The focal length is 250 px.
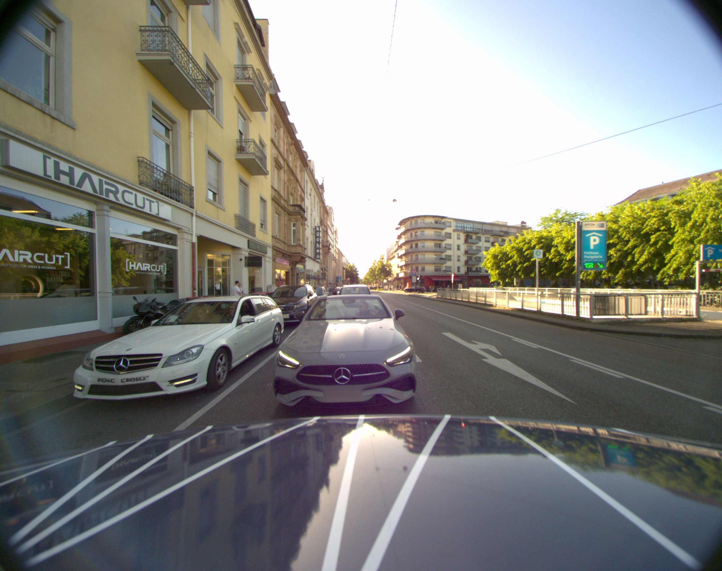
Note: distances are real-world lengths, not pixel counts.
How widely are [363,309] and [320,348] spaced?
78.0 inches

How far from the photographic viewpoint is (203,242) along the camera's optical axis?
43.7 ft

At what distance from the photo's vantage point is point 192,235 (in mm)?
10012

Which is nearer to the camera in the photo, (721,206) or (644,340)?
(644,340)

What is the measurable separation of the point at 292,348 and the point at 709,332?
12.6 meters

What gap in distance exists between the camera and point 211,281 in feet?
51.0

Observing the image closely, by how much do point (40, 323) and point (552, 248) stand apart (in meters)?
34.3

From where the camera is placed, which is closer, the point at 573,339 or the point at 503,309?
the point at 573,339

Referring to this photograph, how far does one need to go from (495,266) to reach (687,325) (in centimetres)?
2433

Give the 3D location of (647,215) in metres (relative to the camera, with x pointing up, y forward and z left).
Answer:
(4.98, 17.47, -19.62)

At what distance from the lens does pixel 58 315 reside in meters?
5.83

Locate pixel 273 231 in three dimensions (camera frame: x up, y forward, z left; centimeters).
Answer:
(433, 1936, 681)

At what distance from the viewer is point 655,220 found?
16753mm

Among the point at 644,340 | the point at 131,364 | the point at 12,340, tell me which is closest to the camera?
the point at 131,364

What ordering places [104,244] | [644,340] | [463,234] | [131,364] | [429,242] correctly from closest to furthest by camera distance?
[131,364] → [104,244] → [644,340] → [429,242] → [463,234]

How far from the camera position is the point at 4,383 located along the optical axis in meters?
4.23

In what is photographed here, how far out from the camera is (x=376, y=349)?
3.25 meters

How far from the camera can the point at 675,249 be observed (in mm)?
15274

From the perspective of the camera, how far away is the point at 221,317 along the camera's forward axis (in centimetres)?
642

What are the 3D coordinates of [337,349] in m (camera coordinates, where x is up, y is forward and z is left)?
(-0.77, 3.18, 0.31)

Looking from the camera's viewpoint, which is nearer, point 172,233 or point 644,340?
point 644,340

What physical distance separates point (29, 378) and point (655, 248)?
2830 centimetres

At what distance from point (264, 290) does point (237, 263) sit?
13.2 ft
